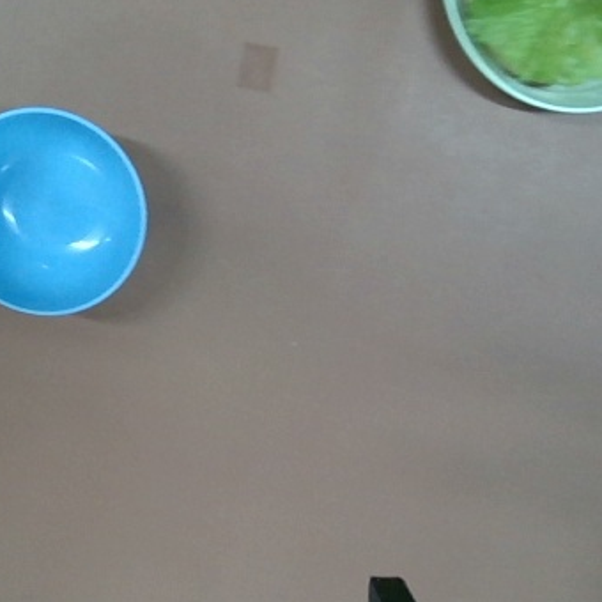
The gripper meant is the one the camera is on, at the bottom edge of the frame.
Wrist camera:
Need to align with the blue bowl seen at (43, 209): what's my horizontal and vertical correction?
0.112 m left, 0.122 m up
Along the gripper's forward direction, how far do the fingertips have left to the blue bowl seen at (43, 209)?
0.341 m
